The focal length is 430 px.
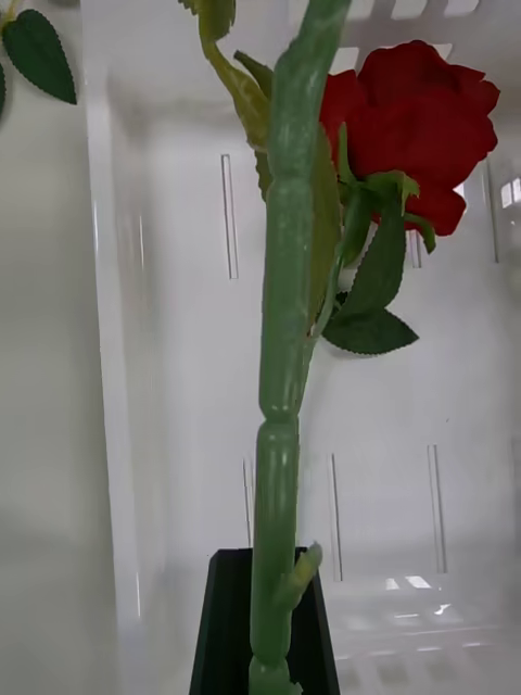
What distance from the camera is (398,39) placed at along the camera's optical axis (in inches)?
8.37

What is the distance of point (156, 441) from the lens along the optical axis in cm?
23.9

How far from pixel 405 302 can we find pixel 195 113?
165 millimetres

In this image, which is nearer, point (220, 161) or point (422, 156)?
point (422, 156)

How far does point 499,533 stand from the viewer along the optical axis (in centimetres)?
24.3

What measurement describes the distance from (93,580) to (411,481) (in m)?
0.19

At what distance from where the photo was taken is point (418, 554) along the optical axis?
242mm

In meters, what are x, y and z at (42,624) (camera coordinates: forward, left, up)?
(0.244, 0.123, -0.160)

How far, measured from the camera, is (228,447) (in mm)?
241

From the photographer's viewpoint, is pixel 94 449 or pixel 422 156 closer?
pixel 422 156

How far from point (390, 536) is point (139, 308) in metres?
0.19

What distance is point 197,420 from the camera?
242mm

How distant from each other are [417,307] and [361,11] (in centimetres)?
14.9

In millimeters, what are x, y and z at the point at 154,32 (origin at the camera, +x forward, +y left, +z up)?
(257, 61, 193)

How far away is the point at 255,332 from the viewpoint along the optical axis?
0.804 feet

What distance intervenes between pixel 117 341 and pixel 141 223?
78 mm

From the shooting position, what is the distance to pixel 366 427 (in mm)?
243

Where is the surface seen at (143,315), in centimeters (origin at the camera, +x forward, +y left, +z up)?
(24.2, 6.3, 1.9)

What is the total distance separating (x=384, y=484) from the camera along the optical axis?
24.3cm

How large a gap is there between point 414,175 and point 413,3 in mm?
78
